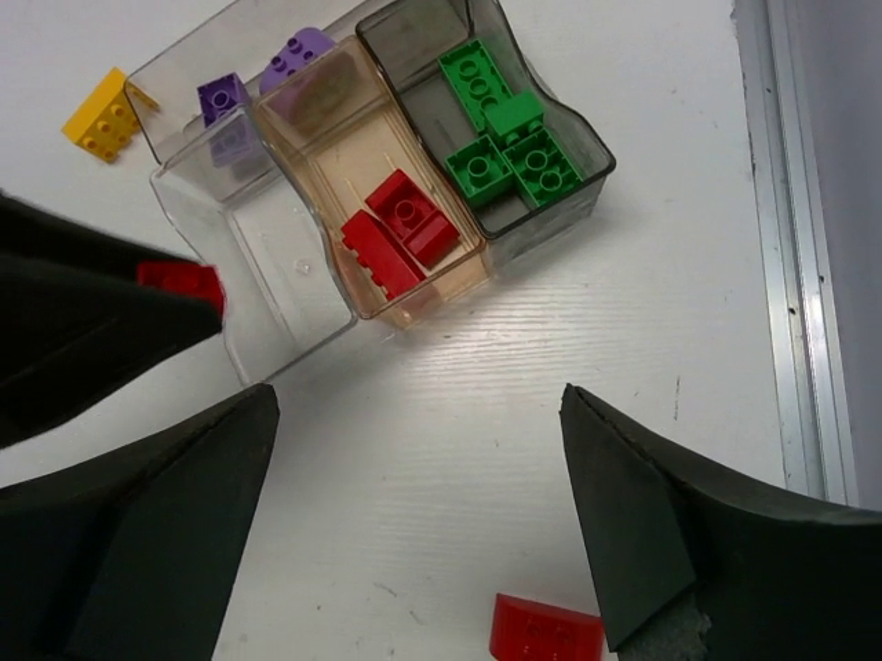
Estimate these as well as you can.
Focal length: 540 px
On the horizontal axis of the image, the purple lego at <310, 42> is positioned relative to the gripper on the left.
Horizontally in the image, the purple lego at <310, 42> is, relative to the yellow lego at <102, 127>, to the right.
